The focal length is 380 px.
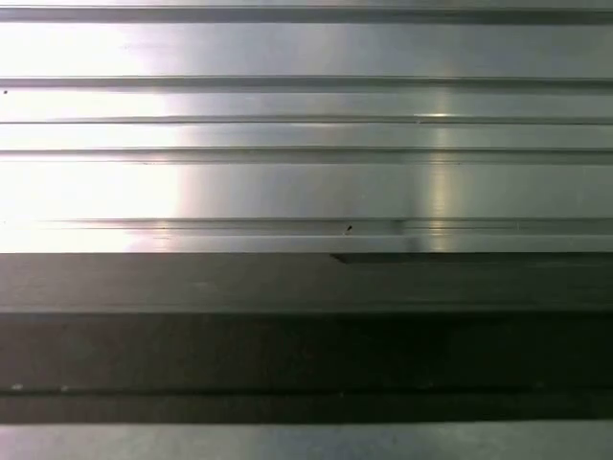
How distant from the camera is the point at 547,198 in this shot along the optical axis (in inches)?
9.01

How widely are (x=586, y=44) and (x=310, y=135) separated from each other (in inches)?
6.39

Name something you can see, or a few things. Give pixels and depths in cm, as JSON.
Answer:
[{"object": "slats", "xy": [307, 172], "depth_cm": 22.2}]

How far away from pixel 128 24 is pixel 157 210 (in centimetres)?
10.3

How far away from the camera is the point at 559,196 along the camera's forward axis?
9.00 inches

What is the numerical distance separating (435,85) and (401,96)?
0.020 metres

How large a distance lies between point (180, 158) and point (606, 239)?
0.260m

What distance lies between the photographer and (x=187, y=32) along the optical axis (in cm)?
20.6

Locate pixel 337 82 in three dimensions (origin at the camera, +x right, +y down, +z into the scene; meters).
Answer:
(0.018, -0.084, 0.210)

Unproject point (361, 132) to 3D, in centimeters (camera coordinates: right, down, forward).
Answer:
(3.2, -5.8, 21.6)

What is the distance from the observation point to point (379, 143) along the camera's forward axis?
216 millimetres

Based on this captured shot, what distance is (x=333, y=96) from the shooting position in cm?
21.1

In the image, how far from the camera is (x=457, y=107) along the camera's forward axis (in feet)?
0.697

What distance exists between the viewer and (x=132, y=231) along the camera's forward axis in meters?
0.223

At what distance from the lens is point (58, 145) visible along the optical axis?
0.212 meters
